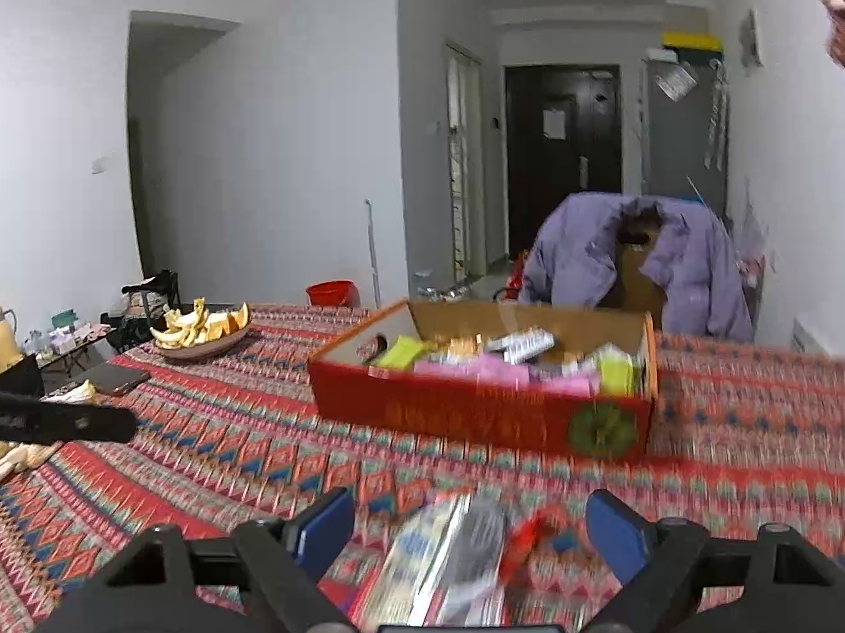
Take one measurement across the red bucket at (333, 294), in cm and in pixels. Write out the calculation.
Actual span ≈ 34.6 cm
Edge pixels: (307, 293), (358, 293)
Span in pixels = 358 − 307 = 51 px
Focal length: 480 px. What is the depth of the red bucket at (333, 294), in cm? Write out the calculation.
Depth = focal length × actual span / span in pixels = 480 × 34.6 / 51 = 325.6 cm
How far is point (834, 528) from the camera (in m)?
0.281
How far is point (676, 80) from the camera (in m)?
2.293
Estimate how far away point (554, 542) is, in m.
0.313
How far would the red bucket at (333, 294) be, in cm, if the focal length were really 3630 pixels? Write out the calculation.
Depth = focal length × actual span / span in pixels = 3630 × 34.6 / 51 = 2462.7 cm
